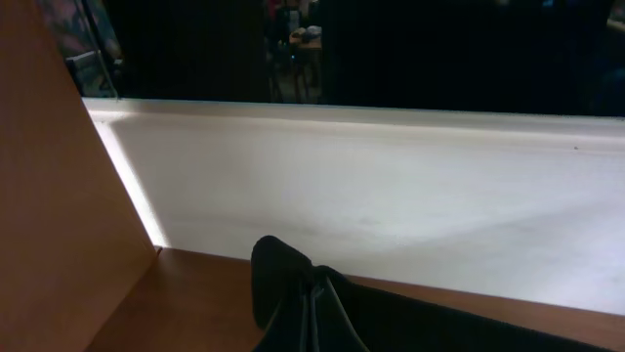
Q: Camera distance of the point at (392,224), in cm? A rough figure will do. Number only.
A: 62
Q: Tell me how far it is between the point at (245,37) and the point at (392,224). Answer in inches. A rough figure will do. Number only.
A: 18
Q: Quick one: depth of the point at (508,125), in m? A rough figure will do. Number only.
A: 0.47
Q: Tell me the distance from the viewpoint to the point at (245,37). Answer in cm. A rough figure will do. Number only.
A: 60
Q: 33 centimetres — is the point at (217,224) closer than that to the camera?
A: No.
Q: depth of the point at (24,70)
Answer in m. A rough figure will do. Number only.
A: 0.48
